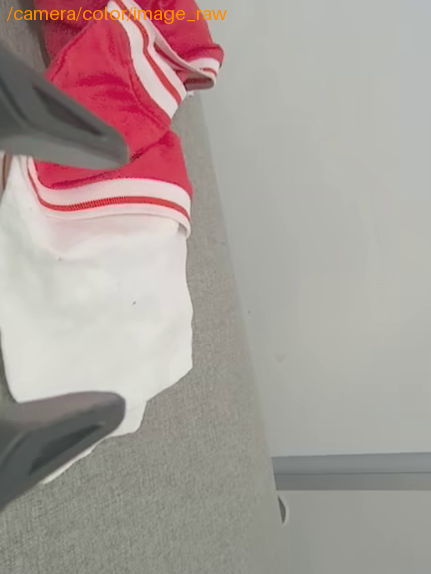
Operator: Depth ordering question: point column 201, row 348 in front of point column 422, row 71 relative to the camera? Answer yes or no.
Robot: yes
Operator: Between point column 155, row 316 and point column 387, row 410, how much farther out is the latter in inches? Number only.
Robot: 10.9
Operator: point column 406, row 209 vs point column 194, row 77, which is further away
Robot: point column 406, row 209
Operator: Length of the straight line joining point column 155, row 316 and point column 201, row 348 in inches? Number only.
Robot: 3.7
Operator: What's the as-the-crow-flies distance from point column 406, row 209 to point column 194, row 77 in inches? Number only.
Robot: 11.3
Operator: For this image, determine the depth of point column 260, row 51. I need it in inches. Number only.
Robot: 21.7
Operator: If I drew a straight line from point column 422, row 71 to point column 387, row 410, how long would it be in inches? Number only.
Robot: 12.2
